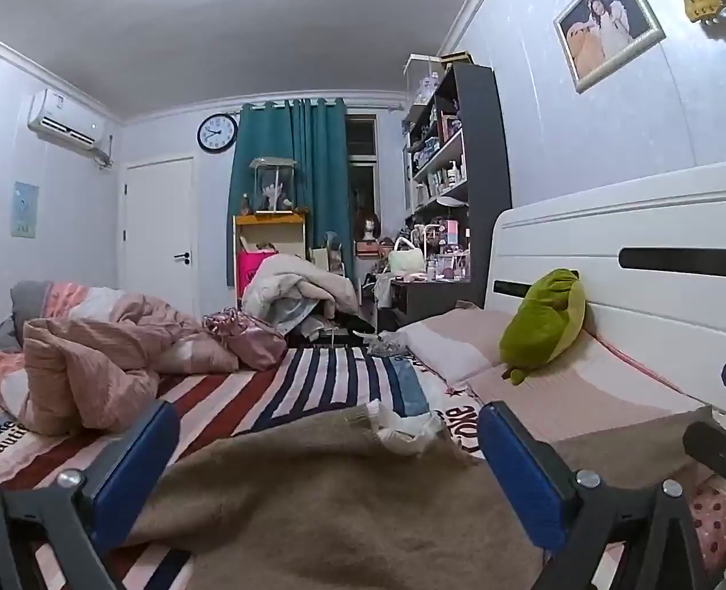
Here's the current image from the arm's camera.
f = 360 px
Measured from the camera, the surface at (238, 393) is 38.9 in away.
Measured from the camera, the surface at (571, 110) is 42.8 in away.
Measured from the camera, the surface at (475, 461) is 21.5 in away.
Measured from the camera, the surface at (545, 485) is 2.9 in away.
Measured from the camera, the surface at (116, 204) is 119.0 in away.
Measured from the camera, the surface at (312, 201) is 122.4 in away.
